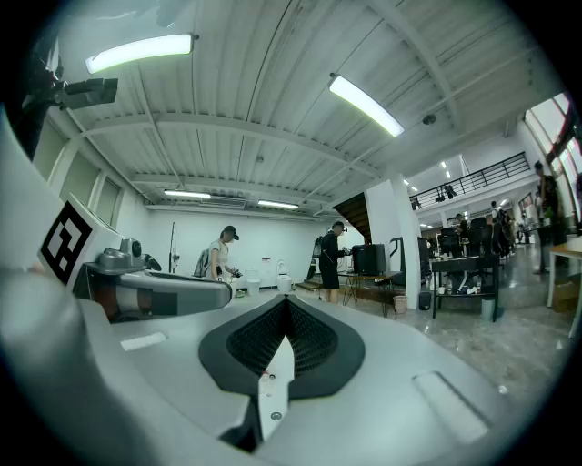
Query: How far back from the lens is the spot at [181, 176]?
Result: It's 2.57 m away.
Query: How far back from the lens is the spot at [306, 226]?
Result: It's 5.33 m away.
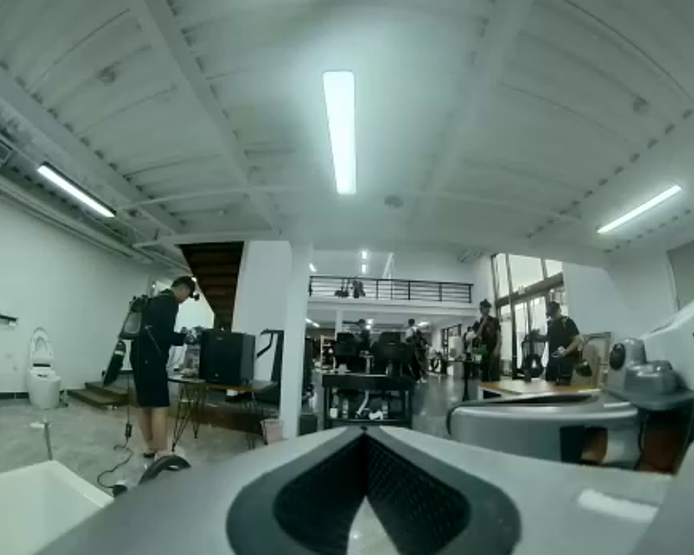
Query: How far back from the lens is the spot at [192, 436]?
Result: It's 2.11 m away.
Query: How far back from the lens is the spot at [429, 222]?
Result: It's 3.24 m away.
